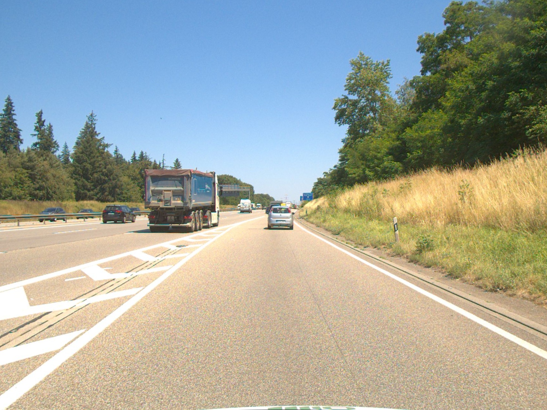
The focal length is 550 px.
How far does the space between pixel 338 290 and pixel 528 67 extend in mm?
21300

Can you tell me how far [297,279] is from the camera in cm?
1103

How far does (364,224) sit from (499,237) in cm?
1338

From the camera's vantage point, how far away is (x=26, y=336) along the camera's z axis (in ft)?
20.8

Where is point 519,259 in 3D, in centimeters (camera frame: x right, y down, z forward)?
(471, 99, 1049)

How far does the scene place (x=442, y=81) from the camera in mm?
42988

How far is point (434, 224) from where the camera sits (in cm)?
1871

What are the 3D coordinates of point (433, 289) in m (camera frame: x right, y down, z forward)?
(2.85, 1.44, 9.79)

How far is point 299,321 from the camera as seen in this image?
7111 mm

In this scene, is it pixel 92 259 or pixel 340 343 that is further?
pixel 92 259

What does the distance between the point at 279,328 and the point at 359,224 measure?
840 inches

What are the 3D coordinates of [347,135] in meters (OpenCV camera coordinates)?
(8.44, -7.56, 63.11)

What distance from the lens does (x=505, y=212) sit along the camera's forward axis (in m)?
14.6

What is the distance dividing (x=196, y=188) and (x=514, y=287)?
23774 mm

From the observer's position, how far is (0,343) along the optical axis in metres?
6.04

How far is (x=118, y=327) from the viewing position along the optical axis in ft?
22.1

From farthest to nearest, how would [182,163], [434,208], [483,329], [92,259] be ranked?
[182,163]
[434,208]
[92,259]
[483,329]

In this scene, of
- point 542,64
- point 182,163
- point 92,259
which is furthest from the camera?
point 182,163

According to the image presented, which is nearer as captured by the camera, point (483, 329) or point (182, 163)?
point (483, 329)

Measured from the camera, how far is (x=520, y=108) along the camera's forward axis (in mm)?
25443

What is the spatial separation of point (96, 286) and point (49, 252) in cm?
709

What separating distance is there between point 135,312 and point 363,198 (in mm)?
28093
